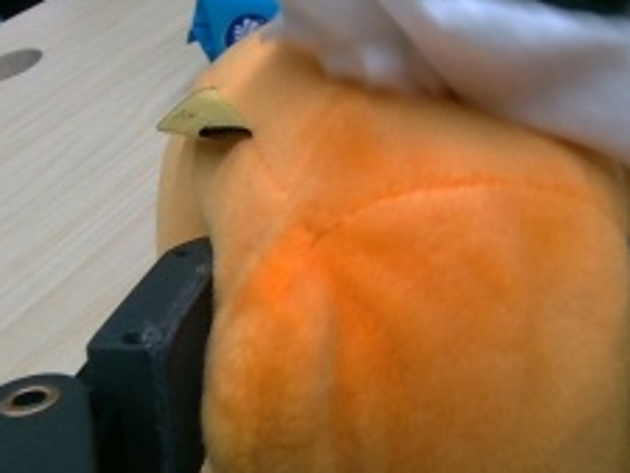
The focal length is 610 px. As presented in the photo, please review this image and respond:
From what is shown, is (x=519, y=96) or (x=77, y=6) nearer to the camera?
(x=519, y=96)

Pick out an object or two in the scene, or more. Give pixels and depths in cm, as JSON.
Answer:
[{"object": "orange plush toy", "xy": [415, 362], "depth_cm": 7.0}]

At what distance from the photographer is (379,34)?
0.086m

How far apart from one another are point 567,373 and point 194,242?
56 mm

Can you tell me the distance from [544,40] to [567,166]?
1.6 centimetres

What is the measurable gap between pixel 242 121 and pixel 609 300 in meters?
0.055

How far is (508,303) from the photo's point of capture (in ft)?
0.234

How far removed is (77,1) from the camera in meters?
0.522

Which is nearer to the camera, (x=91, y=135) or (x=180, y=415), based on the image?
(x=180, y=415)

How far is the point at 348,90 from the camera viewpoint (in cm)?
7.9

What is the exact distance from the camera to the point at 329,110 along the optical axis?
0.080 metres

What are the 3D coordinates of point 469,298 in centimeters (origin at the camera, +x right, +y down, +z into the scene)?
(1.8, 0.7, 7.1)

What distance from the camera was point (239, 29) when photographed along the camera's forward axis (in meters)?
0.312

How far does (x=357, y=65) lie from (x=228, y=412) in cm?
4.5

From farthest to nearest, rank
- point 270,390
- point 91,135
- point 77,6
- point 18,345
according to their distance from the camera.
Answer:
point 77,6 → point 91,135 → point 18,345 → point 270,390

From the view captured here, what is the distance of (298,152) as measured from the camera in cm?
7.9

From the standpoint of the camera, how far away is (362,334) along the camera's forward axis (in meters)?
0.071

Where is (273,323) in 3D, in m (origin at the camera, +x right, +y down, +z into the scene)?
(-0.005, 0.010, 0.070)
